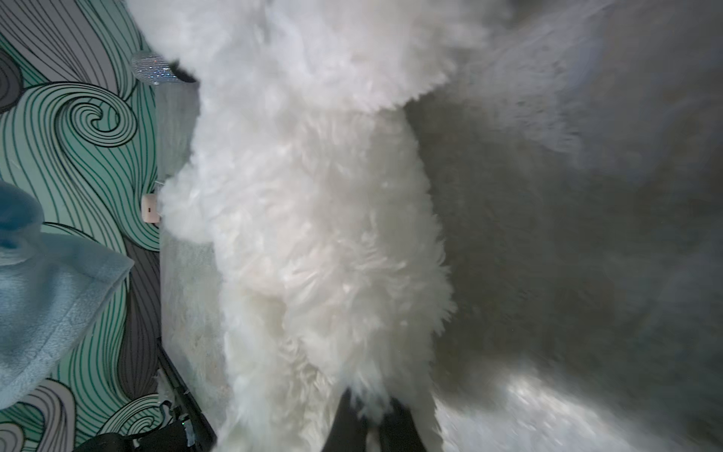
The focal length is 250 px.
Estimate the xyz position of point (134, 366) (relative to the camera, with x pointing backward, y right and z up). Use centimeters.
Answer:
(-60.0, -56.3, -31.9)

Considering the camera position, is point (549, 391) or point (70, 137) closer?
point (549, 391)

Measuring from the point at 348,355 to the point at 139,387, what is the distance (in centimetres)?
84.0

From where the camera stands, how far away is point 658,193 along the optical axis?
81mm

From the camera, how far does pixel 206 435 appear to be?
0.376m

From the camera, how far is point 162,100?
51.4cm

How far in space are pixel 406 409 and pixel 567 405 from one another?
0.247 feet

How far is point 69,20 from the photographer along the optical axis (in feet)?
1.634

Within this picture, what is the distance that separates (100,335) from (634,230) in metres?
0.861

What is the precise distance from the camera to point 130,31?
0.560 m

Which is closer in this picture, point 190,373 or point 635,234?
point 635,234

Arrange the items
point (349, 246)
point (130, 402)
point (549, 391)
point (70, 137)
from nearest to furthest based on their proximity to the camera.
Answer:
point (349, 246) < point (549, 391) < point (70, 137) < point (130, 402)

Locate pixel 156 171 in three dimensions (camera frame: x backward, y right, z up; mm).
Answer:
(-607, -516, 114)

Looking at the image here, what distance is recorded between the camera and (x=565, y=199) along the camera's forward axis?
96 mm

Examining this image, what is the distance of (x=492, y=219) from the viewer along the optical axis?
0.113 metres

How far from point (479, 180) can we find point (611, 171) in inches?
1.71

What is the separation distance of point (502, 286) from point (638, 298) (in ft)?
0.136

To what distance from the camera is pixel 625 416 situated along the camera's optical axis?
0.288 feet

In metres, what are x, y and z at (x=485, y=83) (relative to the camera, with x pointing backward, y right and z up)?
(-0.111, 0.049, 0.056)

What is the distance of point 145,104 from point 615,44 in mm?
811

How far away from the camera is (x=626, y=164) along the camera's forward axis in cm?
8.6

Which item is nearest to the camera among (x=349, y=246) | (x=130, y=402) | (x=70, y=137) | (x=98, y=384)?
(x=349, y=246)

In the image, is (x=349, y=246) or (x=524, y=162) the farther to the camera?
(x=524, y=162)
